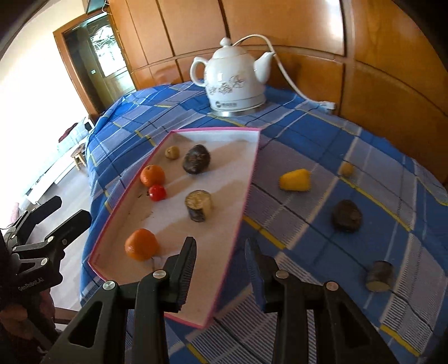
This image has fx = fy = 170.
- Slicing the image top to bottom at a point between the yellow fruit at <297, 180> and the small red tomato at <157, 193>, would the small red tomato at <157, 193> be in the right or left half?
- left
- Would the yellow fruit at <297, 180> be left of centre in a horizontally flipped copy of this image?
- yes
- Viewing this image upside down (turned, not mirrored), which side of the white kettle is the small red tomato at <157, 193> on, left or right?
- right
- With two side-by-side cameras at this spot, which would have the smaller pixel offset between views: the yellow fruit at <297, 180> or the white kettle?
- the white kettle
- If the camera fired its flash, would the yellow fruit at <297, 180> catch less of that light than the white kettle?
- no
